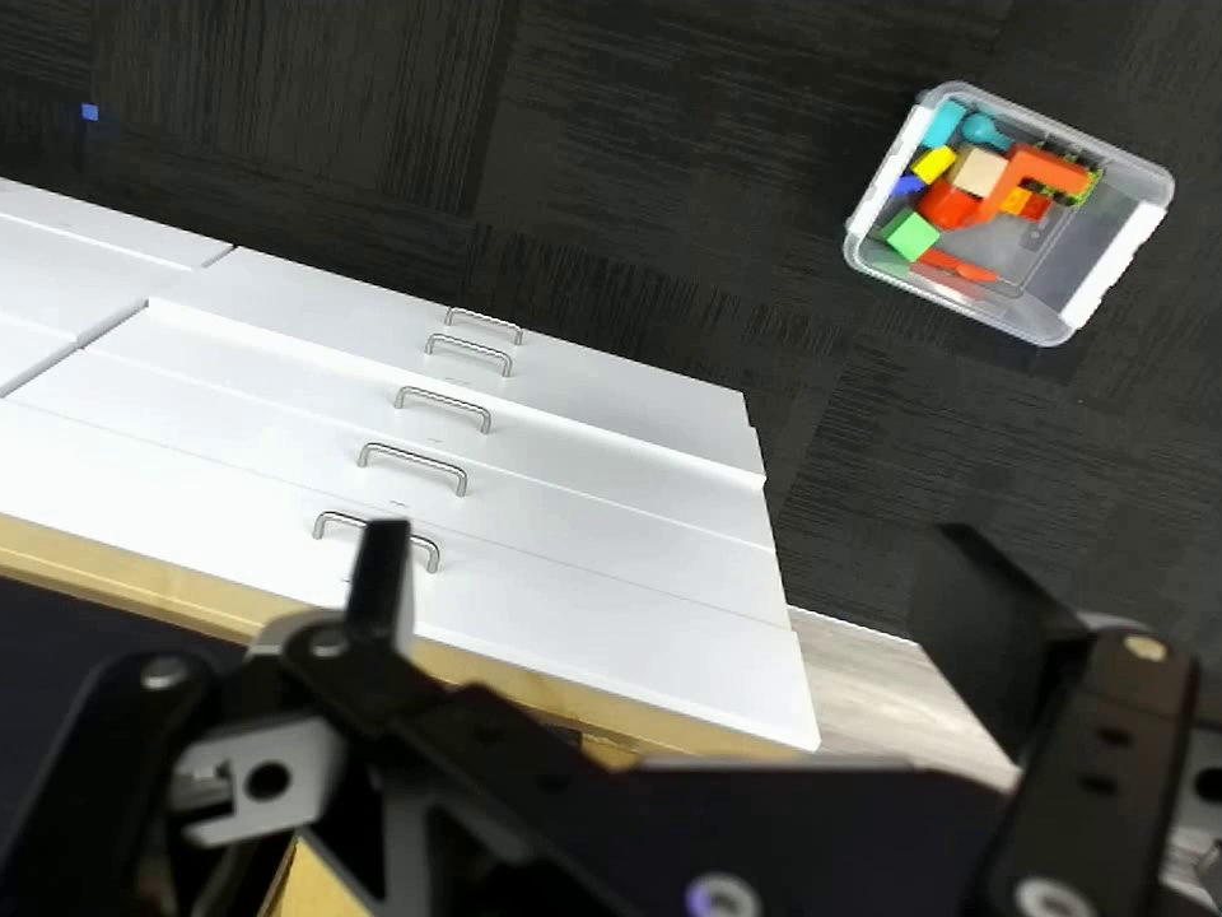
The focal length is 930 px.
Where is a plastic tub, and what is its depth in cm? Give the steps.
Location: (1060, 259)
Edges: (882, 163), (1124, 267)
Apparent size = √((1124 - 882)² + (267 - 163)²) = 263 px
True size ≈ 34.6 cm
Depth = focal length · true size / apparent size = 930 · 34.6 / 263 = 122.3 cm
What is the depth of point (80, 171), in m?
1.526
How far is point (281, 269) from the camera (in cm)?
137.5
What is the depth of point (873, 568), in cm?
164.0
